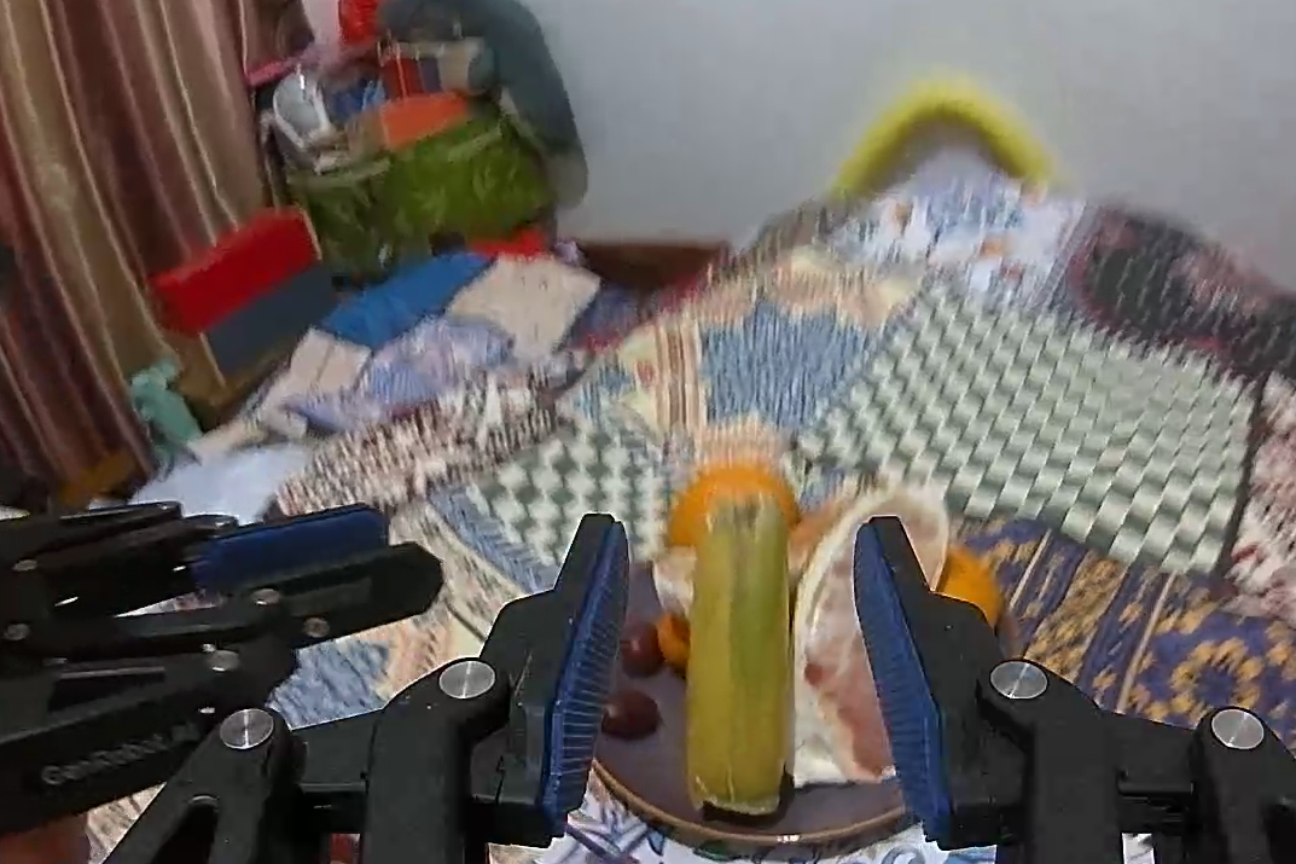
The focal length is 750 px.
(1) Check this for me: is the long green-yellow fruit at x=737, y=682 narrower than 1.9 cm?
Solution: No.
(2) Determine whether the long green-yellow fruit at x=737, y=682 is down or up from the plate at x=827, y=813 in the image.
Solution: Up.
